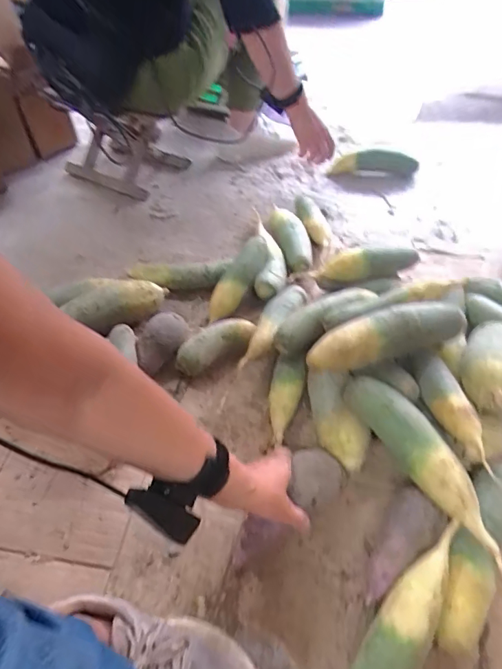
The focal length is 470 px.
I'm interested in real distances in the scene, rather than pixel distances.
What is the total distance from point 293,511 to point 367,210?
76.2 centimetres

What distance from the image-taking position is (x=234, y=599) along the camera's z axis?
54.5 centimetres

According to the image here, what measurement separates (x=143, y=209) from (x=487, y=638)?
3.224ft

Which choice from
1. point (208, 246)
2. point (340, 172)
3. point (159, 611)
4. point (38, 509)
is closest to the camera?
point (159, 611)

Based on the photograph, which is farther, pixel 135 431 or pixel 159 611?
pixel 159 611

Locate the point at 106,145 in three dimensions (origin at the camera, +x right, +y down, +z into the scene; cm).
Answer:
(-36.1, -47.4, 117.1)

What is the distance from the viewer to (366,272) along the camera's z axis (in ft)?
2.720

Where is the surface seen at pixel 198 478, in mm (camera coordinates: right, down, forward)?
(-49, 133, 431)

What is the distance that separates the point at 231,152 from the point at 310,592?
99.5cm

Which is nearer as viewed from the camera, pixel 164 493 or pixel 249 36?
pixel 164 493

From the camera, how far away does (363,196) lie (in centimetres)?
105.8

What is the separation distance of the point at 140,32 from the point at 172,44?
2.52 inches

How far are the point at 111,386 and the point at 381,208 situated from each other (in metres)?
0.881

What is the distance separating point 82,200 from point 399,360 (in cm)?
88.0

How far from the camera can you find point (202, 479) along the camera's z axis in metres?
0.431

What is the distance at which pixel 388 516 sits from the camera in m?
0.538

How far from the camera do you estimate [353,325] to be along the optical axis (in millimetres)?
611

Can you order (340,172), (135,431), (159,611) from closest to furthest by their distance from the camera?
1. (135,431)
2. (159,611)
3. (340,172)

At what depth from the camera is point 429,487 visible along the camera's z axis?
532 mm

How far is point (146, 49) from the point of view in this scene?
892 millimetres

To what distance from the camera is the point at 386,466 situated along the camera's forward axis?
0.636 m

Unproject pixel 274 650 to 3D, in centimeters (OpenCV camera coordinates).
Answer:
(2.5, 33.9, 50.0)
